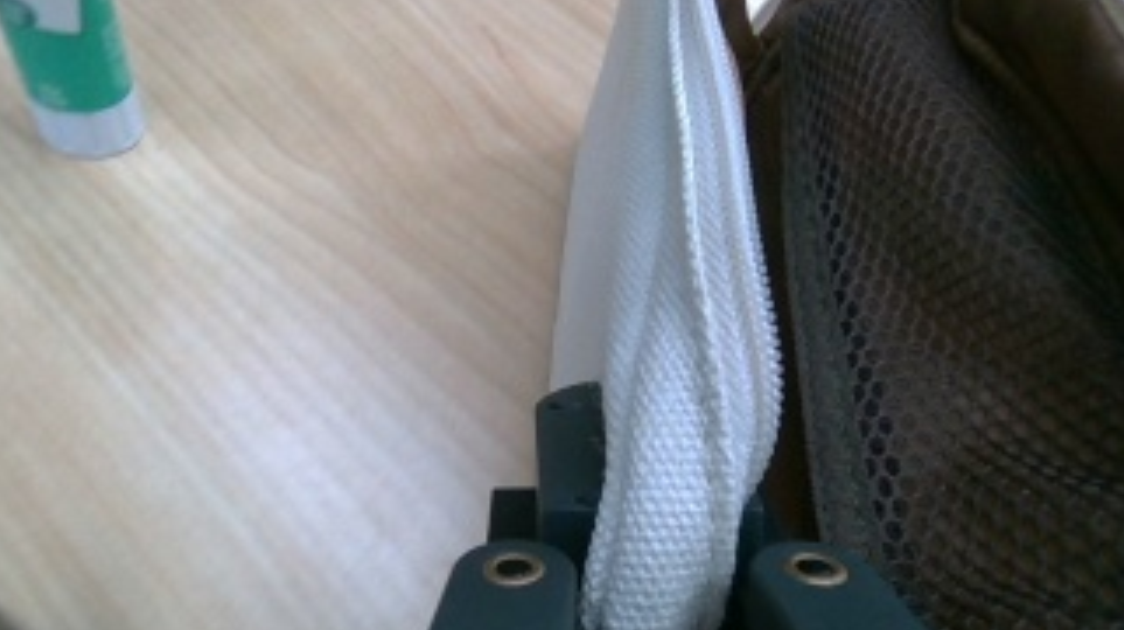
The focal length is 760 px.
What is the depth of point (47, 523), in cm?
14.9
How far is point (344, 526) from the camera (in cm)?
16.3
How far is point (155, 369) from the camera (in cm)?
17.2
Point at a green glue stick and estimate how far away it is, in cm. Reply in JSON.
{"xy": [57, 19], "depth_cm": 16.9}
